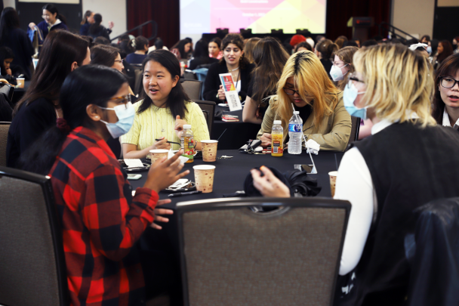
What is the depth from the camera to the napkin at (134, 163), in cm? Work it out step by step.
Edges: (124, 163), (142, 163)
Physical span across the view ≈ 9.3 cm
Apparent span = 142 - 124 = 18 px
Focal length ≈ 410 px
Depth = focal length · physical span / apparent span = 410 · 9.3 / 18 = 211.8 cm
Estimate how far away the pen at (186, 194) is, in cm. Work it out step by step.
Edges: (167, 196), (201, 191)
Physical span across the view ≈ 14.0 cm
Apparent span = √((201 - 167)² + (196 - 191)²) = 34 px
Depth = focal length · physical span / apparent span = 410 · 14.0 / 34 = 168.8 cm
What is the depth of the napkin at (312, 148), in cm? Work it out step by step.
Edges: (312, 139), (312, 153)
Physical span across the view ≈ 8.3 cm
Apparent span = 153 - 139 = 14 px
Depth = focal length · physical span / apparent span = 410 · 8.3 / 14 = 243.1 cm
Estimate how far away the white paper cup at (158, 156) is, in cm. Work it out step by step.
Edges: (149, 151), (168, 151)
Physical span across the view ≈ 9.7 cm
Apparent span = 168 - 149 = 19 px
Depth = focal length · physical span / apparent span = 410 · 9.7 / 19 = 209.3 cm
